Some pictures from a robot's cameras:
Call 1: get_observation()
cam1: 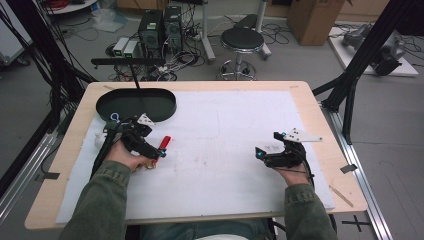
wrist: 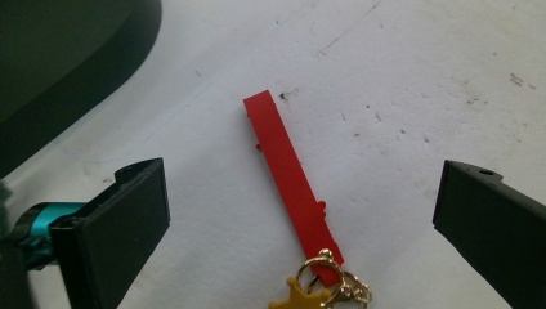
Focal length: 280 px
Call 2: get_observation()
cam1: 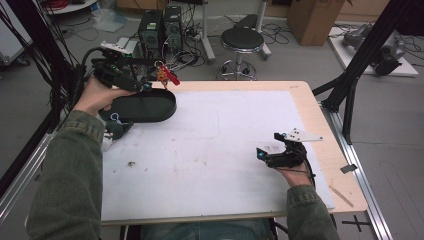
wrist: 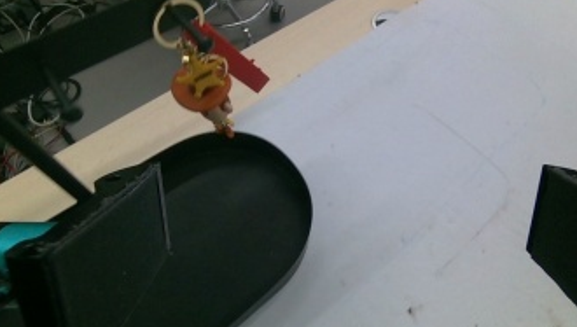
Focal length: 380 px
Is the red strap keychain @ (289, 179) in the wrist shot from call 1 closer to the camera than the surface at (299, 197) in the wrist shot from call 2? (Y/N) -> Y.
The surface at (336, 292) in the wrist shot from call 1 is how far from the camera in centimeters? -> 13.4 cm.
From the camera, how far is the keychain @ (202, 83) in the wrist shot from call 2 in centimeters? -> 23.9 cm.
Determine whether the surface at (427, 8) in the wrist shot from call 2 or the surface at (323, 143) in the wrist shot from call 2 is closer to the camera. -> The surface at (323, 143) in the wrist shot from call 2.
